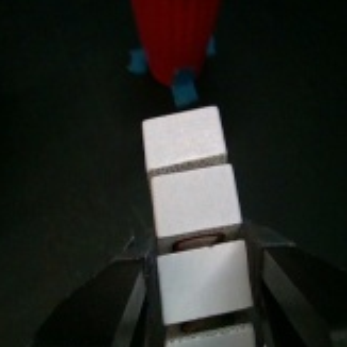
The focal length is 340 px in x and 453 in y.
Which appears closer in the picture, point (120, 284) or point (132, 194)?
point (120, 284)

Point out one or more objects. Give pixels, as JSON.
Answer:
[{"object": "sushi roll", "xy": [194, 231]}]

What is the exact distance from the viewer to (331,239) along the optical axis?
0.295 m

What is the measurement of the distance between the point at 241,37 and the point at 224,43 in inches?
0.84

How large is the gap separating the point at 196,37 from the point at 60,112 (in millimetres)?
149

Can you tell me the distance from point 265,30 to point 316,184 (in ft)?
0.496

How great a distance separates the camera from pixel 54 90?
0.355 m

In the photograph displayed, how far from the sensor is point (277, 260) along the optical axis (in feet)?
0.338

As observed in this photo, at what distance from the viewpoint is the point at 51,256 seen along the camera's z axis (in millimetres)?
287

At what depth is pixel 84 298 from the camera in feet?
0.296

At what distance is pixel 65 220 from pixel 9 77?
0.473 ft

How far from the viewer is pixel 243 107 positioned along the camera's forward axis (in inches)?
13.56

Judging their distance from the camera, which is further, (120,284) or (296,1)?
(296,1)

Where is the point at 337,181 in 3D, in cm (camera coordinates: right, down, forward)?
(15.8, 0.6, 31.7)

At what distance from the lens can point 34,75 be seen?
0.361m

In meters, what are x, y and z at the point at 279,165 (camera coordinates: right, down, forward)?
(0.103, -0.006, 0.322)

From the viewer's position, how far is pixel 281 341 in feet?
0.360
